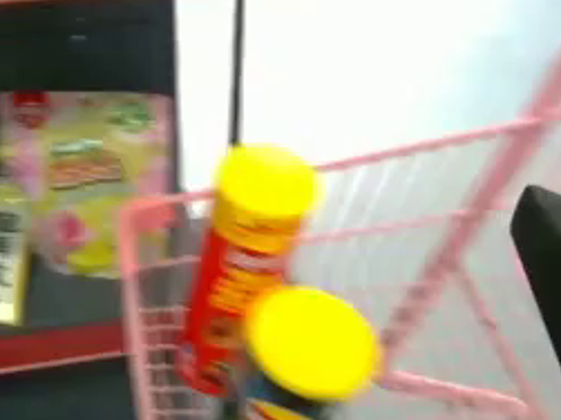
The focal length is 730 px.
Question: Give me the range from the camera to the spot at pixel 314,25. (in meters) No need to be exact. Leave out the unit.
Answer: 2.20

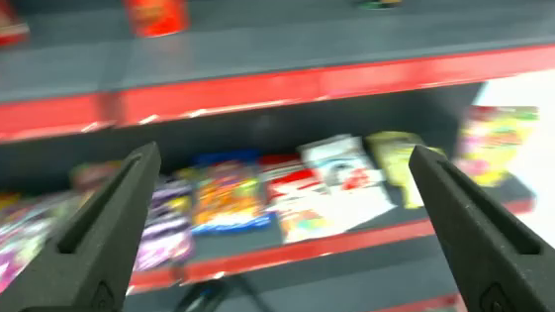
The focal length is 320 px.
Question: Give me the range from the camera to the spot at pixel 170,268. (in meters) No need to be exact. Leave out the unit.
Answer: 0.63

